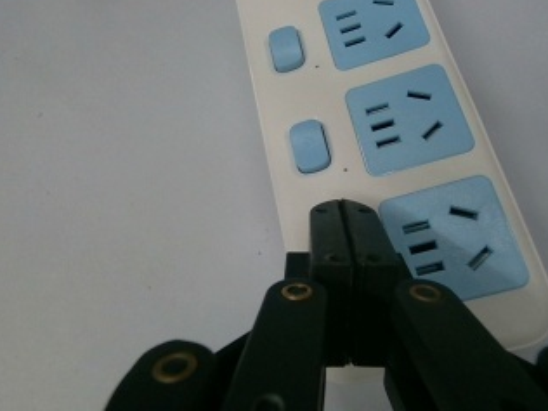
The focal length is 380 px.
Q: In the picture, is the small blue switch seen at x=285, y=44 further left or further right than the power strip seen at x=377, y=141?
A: left
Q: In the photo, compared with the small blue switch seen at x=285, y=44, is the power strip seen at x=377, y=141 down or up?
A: down
